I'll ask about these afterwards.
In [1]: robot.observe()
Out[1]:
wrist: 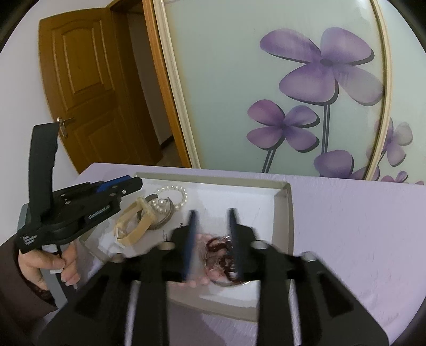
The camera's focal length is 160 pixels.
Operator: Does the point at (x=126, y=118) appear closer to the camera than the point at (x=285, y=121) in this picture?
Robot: nope
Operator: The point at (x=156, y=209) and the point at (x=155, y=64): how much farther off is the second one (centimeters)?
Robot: With the point at (x=156, y=209) set to zero depth, the point at (x=155, y=64) sits at 24.2 cm.
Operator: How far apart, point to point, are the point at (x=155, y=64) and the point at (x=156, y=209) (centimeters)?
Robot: The real-world distance between the point at (x=155, y=64) and the point at (x=156, y=209) is approximately 54.6 cm.
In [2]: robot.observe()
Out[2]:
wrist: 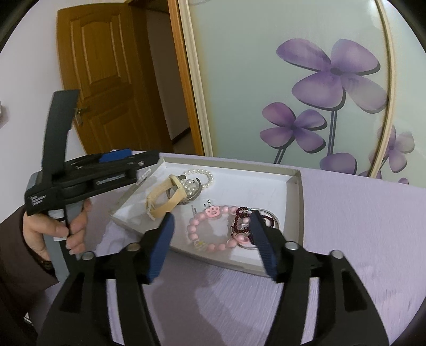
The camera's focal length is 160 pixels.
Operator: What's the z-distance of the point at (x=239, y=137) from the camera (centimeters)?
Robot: The range from the camera to the point at (x=239, y=137) is 70.0 cm.
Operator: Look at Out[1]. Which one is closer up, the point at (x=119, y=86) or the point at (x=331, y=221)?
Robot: Comparing the point at (x=119, y=86) with the point at (x=331, y=221), the nearer to the camera is the point at (x=331, y=221).
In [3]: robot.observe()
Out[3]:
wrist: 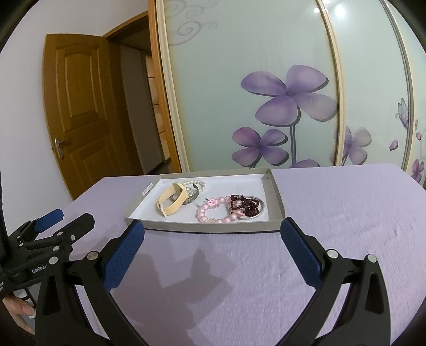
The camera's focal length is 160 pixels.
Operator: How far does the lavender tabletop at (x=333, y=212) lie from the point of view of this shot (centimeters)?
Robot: Measured from the camera, the lavender tabletop at (x=333, y=212) is 24.1 cm away.
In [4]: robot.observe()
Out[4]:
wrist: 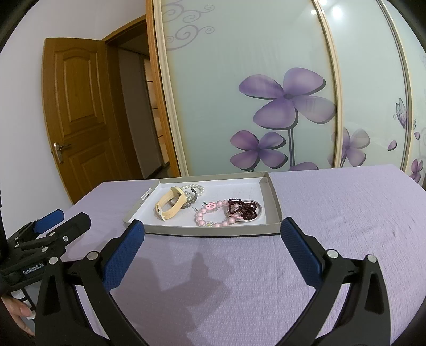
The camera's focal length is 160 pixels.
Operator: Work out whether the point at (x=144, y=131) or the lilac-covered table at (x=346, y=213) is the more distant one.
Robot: Looking at the point at (x=144, y=131) and the lilac-covered table at (x=346, y=213), the one further back is the point at (x=144, y=131).
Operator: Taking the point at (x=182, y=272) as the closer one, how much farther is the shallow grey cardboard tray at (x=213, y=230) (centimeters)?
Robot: Compared with the point at (x=182, y=272), the shallow grey cardboard tray at (x=213, y=230) is farther from the lens by 5.1 cm.
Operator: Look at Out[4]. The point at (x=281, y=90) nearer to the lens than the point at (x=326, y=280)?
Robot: nope
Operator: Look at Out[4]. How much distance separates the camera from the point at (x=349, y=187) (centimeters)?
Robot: The depth of the point at (x=349, y=187) is 30.1 cm.
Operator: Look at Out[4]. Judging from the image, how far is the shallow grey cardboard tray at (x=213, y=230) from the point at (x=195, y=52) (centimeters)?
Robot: Straight-line distance, the shallow grey cardboard tray at (x=213, y=230) to the point at (x=195, y=52): 73.3 cm.
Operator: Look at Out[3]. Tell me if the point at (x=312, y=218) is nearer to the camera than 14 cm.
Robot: nope
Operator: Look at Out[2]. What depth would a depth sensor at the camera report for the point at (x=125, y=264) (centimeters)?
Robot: The photo places the point at (x=125, y=264) at a depth of 6.1 cm.
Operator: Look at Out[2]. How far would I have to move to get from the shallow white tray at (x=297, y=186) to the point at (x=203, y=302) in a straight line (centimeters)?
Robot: The distance separating the shallow white tray at (x=297, y=186) and the point at (x=203, y=302) is roughly 22.8 cm.
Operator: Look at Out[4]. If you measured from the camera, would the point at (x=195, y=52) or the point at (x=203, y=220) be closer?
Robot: Of the point at (x=203, y=220) and the point at (x=195, y=52), the one nearer the lens is the point at (x=203, y=220).
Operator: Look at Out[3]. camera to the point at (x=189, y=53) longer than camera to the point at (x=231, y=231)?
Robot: yep
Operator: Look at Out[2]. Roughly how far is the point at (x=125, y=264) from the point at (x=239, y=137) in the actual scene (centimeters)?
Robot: In the real scene, the point at (x=125, y=264) and the point at (x=239, y=137) are separated by 68.6 cm, point to point.
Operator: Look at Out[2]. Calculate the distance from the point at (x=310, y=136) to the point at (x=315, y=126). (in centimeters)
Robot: The point at (x=310, y=136) and the point at (x=315, y=126) sit about 4.8 cm from each other.
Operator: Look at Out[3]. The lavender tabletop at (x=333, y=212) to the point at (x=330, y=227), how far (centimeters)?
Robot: The straight-line distance between the lavender tabletop at (x=333, y=212) and the point at (x=330, y=227) is 4.1 cm.
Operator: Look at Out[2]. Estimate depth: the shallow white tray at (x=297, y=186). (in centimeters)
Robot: The shallow white tray at (x=297, y=186) appears at a camera distance of 25.6 cm.
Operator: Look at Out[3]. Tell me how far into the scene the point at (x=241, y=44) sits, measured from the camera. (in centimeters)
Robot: The z-distance from the camera to the point at (x=241, y=44) is 55.0 cm.
